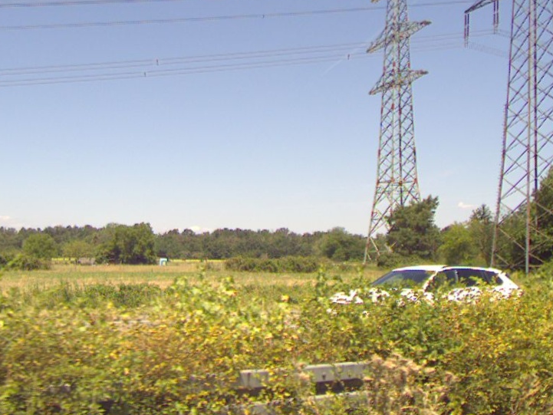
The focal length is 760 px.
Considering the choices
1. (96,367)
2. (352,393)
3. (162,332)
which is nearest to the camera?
(96,367)

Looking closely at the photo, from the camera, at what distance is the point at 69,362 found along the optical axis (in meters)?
3.86

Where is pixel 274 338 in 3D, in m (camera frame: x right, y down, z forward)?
(-0.02, 0.79, 4.73)

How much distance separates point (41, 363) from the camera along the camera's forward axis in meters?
3.67

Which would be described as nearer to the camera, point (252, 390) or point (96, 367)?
point (96, 367)

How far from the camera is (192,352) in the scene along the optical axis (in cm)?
412

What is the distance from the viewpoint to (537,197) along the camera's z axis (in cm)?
8208

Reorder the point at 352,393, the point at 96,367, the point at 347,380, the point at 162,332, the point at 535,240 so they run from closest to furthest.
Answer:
the point at 96,367 < the point at 162,332 < the point at 352,393 < the point at 347,380 < the point at 535,240

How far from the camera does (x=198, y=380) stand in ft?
13.6

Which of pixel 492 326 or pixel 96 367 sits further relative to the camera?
pixel 492 326

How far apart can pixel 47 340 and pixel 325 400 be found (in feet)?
6.10

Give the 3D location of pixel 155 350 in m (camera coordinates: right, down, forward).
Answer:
(-0.65, 0.73, 3.97)

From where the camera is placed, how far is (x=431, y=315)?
18.4ft

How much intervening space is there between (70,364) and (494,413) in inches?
135

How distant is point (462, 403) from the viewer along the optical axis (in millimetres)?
5454

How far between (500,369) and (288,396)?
2.13 metres

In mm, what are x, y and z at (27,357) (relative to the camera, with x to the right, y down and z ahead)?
(-1258, 727, 3660)

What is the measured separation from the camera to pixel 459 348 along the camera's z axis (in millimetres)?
5203

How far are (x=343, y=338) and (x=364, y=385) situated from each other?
2.25 ft

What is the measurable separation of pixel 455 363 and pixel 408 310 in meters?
0.48

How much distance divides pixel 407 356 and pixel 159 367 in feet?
6.24

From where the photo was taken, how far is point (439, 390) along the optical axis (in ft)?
14.4

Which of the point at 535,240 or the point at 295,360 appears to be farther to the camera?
the point at 535,240
